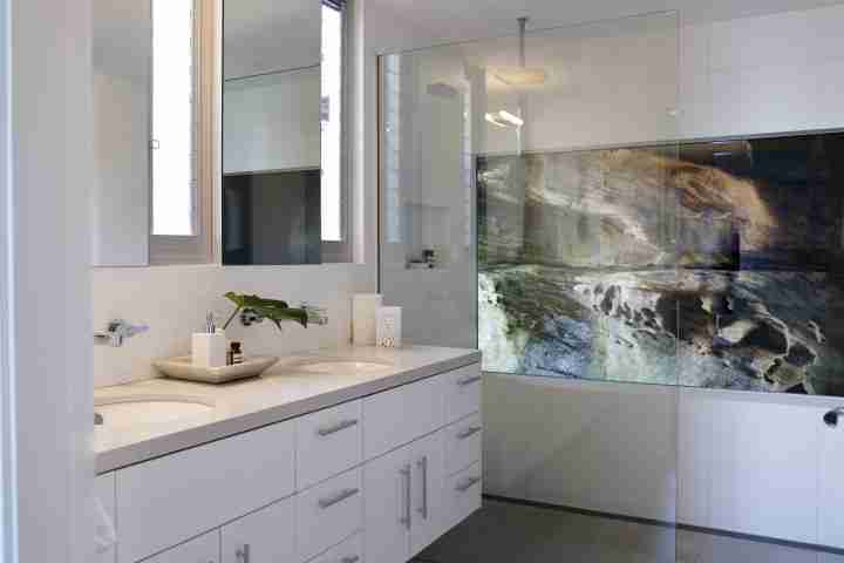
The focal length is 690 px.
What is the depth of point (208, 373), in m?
1.92
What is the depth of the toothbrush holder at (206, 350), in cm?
191.1
